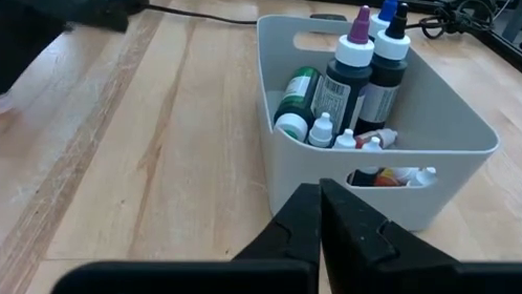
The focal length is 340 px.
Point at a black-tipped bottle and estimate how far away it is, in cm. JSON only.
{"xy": [392, 41], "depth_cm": 26.3}
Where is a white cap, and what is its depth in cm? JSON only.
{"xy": [320, 137], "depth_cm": 25.8}
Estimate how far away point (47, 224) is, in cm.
20.9
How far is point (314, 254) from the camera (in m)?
0.061
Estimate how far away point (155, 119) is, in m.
0.304
